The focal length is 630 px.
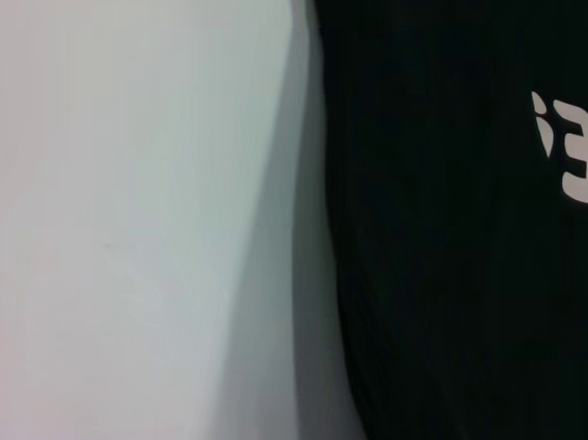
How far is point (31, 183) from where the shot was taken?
16.8 cm

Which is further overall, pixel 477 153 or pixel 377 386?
pixel 477 153

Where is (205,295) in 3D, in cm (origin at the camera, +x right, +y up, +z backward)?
(-2.7, -2.3, -18.9)

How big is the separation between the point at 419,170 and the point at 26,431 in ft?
0.526

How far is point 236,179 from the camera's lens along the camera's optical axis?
8.08 inches

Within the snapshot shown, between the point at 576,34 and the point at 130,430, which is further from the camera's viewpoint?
the point at 576,34

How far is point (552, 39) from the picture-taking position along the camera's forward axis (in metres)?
0.333

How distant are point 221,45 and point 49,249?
0.092m

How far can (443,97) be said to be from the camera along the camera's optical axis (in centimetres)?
26.4

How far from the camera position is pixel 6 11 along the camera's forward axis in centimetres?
17.5

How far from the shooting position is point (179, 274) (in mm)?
186

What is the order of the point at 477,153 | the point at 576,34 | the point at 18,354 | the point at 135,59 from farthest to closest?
the point at 576,34
the point at 477,153
the point at 135,59
the point at 18,354

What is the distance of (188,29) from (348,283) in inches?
3.95

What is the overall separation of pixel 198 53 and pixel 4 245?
0.089 metres

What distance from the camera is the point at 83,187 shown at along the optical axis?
0.175m

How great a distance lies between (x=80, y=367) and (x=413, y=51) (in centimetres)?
17.3

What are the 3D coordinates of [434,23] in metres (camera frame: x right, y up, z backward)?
(0.061, 0.085, -0.275)

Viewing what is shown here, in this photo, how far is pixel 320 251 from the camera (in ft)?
0.718

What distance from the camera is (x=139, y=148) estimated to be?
0.617 ft

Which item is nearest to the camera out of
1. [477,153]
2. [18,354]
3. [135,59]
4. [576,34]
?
[18,354]

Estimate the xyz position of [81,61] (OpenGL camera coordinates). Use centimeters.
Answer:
(-6.2, 4.6, -18.4)

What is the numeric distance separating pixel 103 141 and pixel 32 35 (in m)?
0.035

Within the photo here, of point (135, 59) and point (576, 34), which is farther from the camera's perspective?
point (576, 34)
